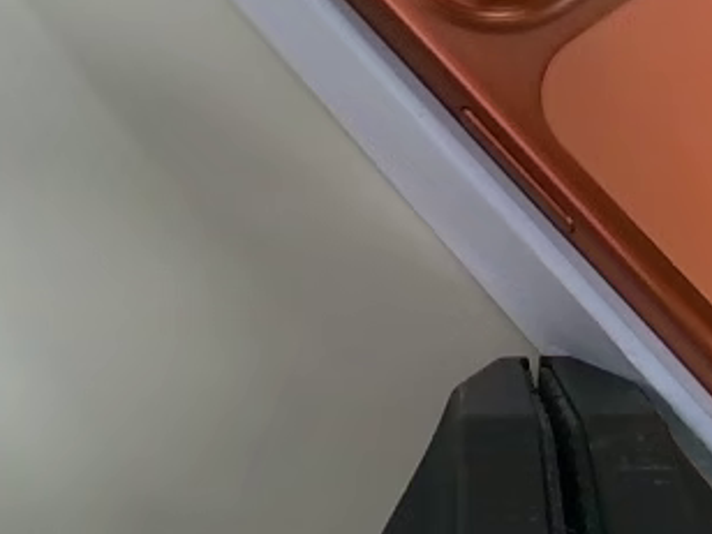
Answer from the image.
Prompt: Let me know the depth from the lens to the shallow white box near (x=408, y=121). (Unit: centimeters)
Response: 9.5 cm

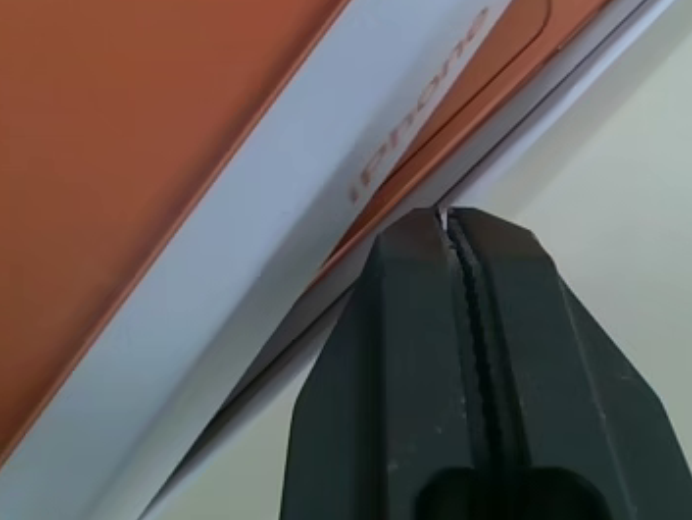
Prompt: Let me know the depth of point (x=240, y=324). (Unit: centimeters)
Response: 8.1 cm

